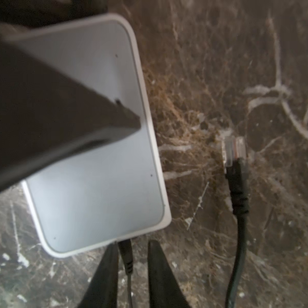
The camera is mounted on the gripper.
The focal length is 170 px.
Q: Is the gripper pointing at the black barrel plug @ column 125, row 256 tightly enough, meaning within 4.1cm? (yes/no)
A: Yes
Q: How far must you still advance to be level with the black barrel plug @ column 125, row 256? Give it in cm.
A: 0.9
